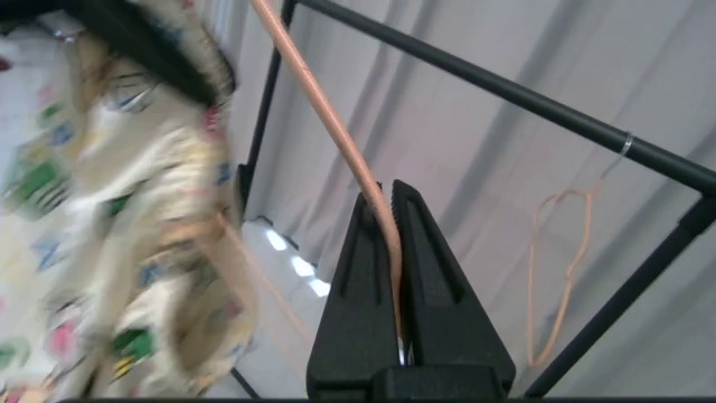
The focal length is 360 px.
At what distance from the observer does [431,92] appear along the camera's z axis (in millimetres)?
1199

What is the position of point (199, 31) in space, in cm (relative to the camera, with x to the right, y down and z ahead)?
(-9.3, -10.1, 21.5)

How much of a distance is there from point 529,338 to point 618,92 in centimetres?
79.7

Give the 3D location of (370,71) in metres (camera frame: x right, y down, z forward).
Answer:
(0.056, -0.478, 1.335)

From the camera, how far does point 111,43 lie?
202mm

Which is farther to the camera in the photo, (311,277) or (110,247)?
(311,277)

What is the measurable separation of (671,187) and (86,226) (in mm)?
1082

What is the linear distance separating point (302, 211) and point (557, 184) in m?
1.133

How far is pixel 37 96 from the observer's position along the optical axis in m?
0.208

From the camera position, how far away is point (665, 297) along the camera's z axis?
88.6 cm

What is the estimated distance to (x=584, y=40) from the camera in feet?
2.960

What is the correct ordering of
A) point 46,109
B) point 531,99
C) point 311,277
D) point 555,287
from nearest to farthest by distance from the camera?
point 46,109
point 531,99
point 555,287
point 311,277

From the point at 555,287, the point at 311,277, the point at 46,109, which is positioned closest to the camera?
the point at 46,109

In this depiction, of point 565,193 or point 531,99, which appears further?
point 565,193

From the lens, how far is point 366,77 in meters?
1.358

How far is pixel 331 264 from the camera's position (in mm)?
1662

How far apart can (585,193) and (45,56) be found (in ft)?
3.694

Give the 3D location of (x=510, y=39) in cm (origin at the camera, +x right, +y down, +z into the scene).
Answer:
(43.1, -45.0, 100.8)

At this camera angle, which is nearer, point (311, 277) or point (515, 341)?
point (515, 341)

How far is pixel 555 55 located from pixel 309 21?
3.025 ft

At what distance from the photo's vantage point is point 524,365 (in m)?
1.201

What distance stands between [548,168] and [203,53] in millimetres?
1053

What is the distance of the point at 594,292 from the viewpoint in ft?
3.400
